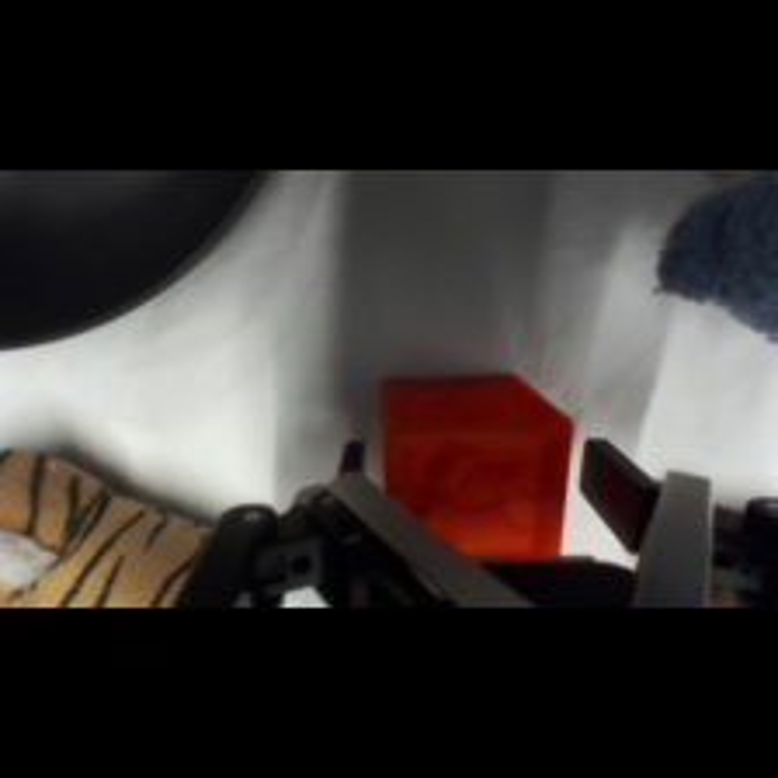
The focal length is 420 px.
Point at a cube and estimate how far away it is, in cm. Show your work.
Location: (477, 463)
Endpoints: (383, 467), (567, 467)
Apparent span = 567 − 383 = 184 px
True span ≈ 5.6 cm
Distance = focal length × true span / apparent span = 420 × 5.6 / 184 = 12.8 cm
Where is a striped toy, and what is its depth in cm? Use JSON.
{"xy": [88, 522], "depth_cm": 14.7}
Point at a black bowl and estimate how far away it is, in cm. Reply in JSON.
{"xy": [95, 244], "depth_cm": 13.6}
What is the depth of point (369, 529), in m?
0.091
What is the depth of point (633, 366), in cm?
17.2
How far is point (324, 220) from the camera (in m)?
0.150
